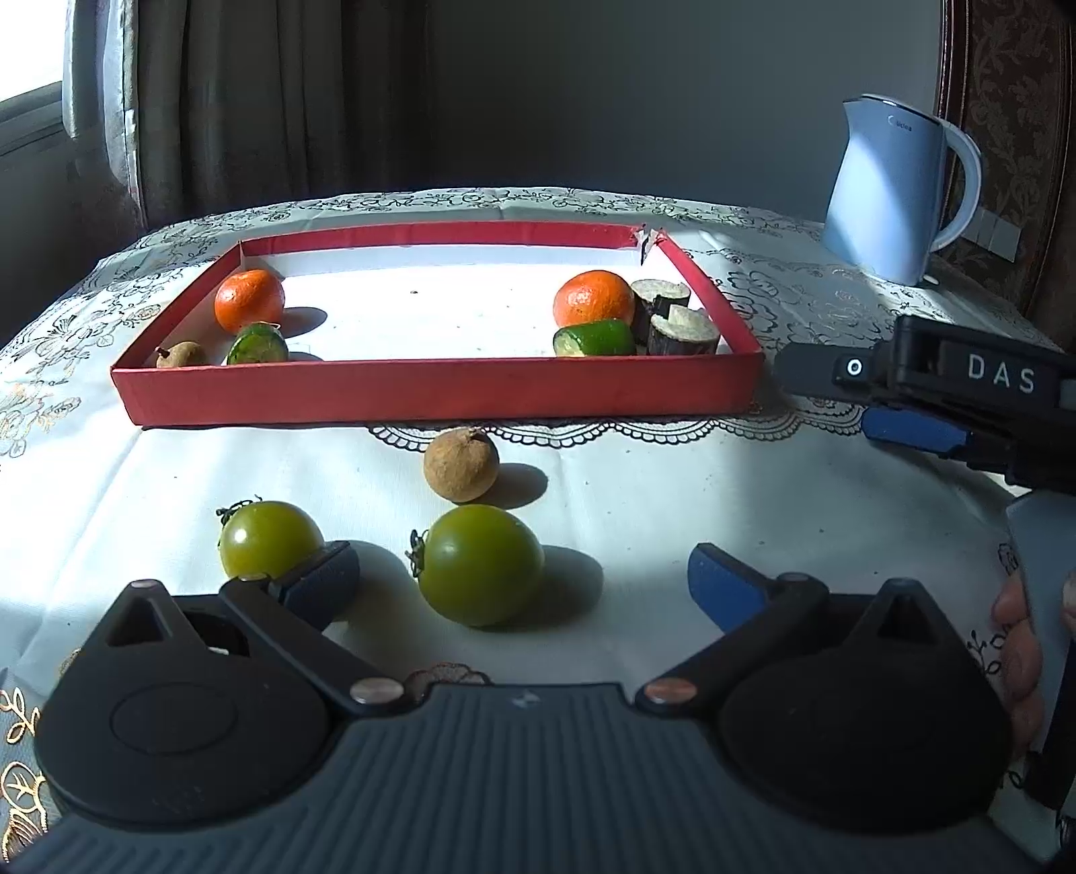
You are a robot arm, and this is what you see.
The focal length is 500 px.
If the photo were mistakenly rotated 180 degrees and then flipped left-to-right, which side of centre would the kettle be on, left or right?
Right.

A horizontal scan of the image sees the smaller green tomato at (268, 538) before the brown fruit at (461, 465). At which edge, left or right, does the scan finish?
Right.

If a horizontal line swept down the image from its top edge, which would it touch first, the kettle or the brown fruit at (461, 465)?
The kettle.

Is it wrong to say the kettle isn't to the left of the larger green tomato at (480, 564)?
No.

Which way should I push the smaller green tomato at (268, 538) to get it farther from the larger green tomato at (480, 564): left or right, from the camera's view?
Left.

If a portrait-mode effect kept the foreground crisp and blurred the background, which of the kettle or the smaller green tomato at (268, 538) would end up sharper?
The smaller green tomato.

